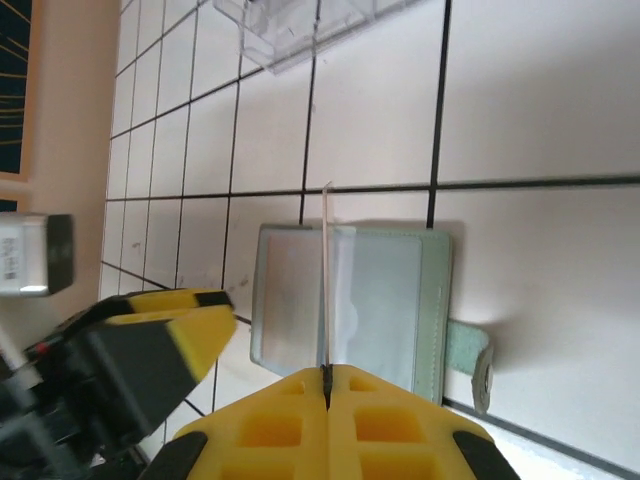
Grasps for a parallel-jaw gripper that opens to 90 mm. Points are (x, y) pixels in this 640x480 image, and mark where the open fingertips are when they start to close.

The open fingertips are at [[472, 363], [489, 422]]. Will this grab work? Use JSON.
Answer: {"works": false, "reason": "slips"}

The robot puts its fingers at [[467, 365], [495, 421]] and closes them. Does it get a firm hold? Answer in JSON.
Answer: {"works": false, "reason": "slips"}

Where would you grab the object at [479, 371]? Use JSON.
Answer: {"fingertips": [[452, 372], [514, 390]]}

